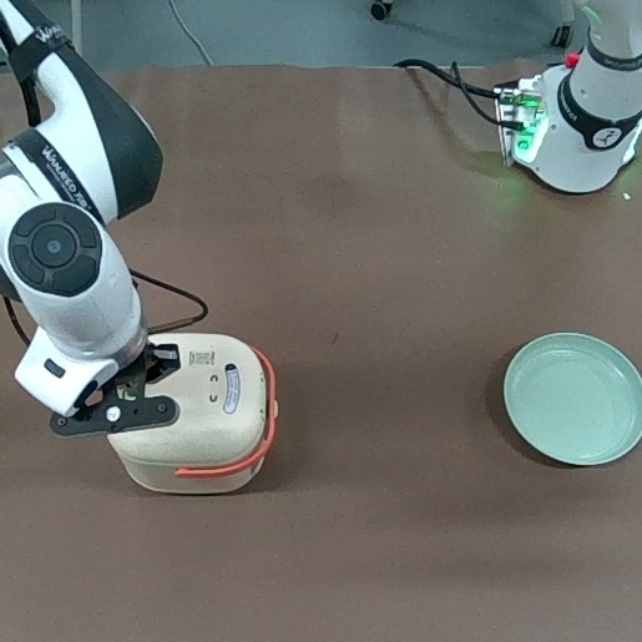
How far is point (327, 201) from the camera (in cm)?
128.1
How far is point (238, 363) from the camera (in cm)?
96.7
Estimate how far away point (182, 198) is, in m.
1.28
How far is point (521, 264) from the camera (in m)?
1.24
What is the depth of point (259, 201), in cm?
127.7
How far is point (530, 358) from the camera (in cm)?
116.6
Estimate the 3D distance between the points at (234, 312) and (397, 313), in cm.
23.8
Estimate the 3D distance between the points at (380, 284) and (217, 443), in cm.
44.1
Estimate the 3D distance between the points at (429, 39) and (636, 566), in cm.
195.0
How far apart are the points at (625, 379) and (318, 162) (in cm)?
56.2
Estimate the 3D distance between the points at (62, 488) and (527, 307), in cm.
72.2
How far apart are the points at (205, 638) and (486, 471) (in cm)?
44.2
